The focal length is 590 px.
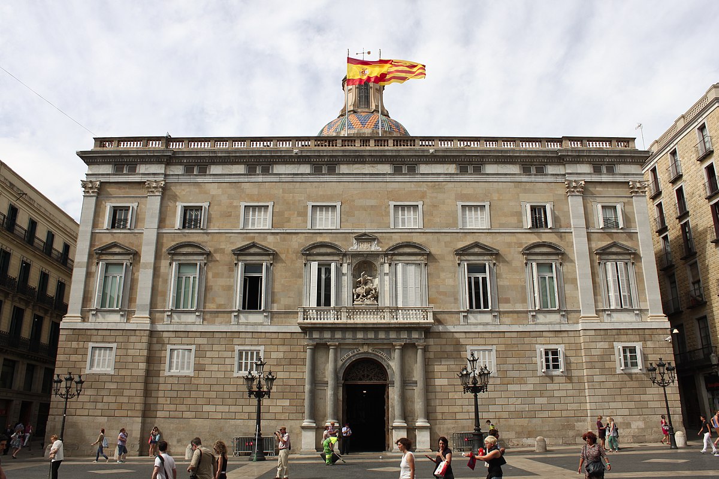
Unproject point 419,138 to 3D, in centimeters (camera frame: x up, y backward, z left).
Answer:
(596, -3494, -352)

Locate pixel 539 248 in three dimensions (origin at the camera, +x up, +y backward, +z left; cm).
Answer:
(-51, -3266, -993)

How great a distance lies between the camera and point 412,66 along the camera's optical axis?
123 feet

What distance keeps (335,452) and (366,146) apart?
17.5 m

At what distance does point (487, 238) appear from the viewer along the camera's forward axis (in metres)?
33.0

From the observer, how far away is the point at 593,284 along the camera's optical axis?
32.1 m

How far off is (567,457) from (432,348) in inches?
340

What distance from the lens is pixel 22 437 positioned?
35406 millimetres

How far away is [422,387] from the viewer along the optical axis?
1185 inches

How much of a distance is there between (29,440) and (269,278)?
1884 cm

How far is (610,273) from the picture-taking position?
32.4 meters

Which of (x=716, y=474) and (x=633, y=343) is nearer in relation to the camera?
(x=716, y=474)

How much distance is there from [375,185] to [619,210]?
548 inches

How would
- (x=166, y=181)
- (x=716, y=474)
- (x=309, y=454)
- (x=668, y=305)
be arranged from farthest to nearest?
(x=668, y=305) > (x=166, y=181) > (x=309, y=454) > (x=716, y=474)

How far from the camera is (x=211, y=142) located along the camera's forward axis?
3497 centimetres

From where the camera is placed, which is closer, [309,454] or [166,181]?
[309,454]

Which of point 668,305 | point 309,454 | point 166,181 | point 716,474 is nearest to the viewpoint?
point 716,474

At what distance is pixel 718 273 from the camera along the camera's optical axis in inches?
1399

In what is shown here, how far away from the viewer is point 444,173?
3431 centimetres

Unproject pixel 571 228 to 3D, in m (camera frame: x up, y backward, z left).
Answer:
(0.62, -33.12, -11.89)

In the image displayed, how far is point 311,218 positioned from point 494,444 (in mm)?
21801

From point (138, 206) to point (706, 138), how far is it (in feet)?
117

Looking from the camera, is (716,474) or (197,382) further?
(197,382)
